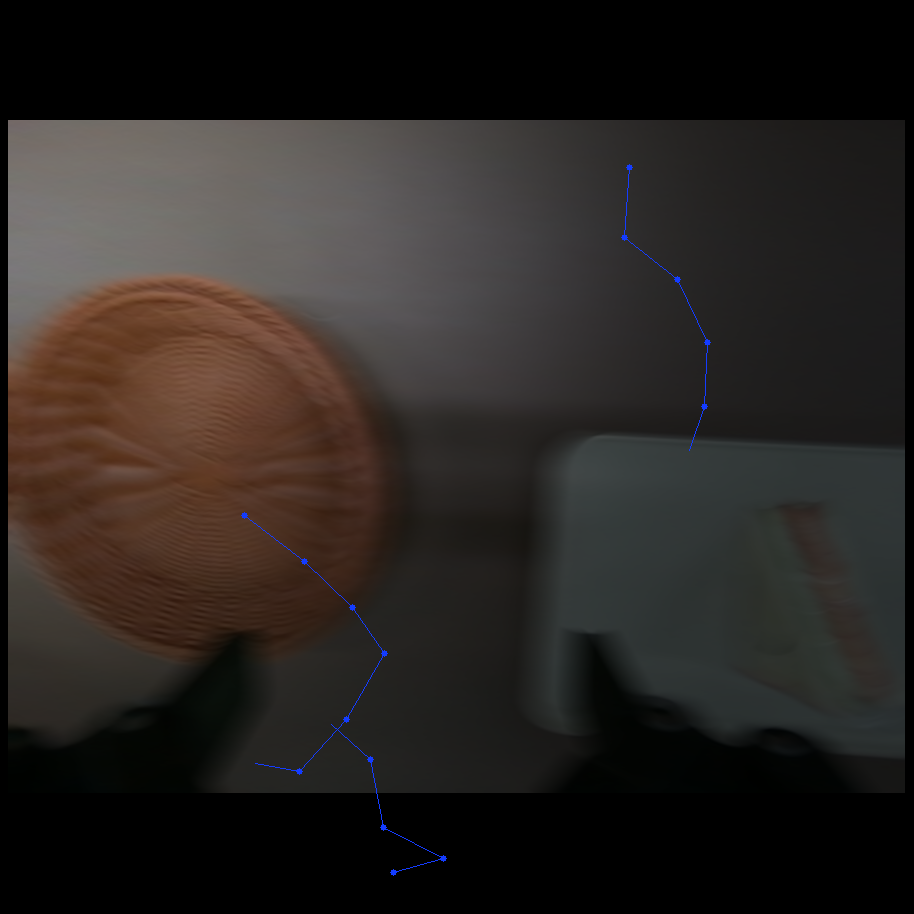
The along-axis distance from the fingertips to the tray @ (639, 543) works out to 27 centimetres.
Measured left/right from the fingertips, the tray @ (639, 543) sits 16 centimetres to the right.
